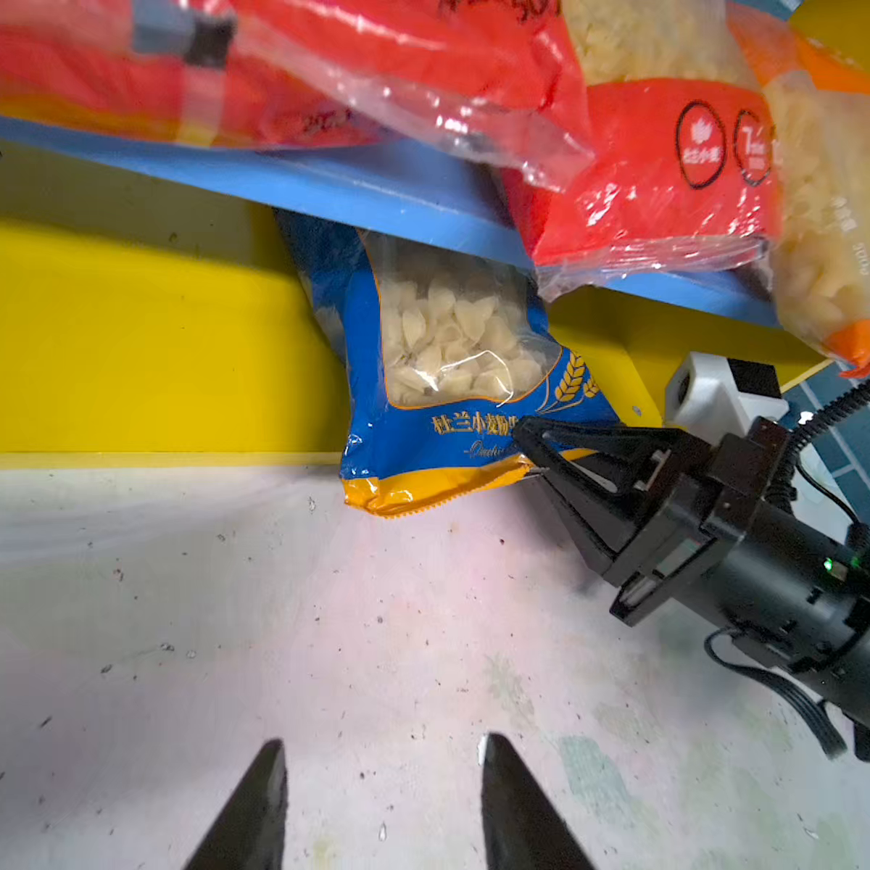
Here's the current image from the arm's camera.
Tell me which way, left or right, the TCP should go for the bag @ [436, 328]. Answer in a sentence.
With the gripper as reference, the bag @ [436, 328] sits to the right.
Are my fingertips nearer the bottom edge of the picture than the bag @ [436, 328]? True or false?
True.
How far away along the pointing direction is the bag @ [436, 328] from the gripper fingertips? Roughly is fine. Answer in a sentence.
Measured along the approach axis, the fingertips are short of the bag @ [436, 328] by 18 centimetres.
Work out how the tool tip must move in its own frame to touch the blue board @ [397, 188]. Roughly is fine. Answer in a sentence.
Move 1 centimetre to the right, 9 centimetres up and 9 centimetres forward.
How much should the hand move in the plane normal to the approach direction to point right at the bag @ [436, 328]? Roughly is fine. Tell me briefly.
Move 3 centimetres right and 4 centimetres up.
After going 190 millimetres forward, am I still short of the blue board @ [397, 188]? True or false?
False
